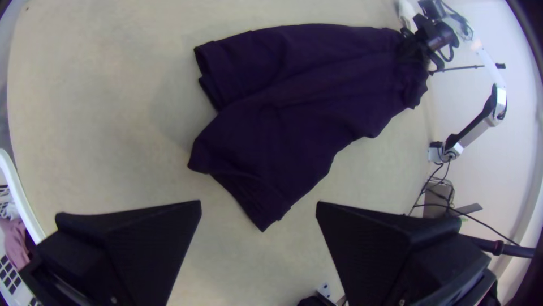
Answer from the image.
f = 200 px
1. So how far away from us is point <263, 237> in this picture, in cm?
22.1 centimeters.
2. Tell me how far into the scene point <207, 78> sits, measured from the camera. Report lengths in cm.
17.4 centimeters.
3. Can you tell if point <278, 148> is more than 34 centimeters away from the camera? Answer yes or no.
No.
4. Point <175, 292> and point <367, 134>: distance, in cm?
34.3 centimeters.
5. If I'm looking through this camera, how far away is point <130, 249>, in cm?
4.7 centimeters.
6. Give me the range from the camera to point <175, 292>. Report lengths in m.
0.175 meters.
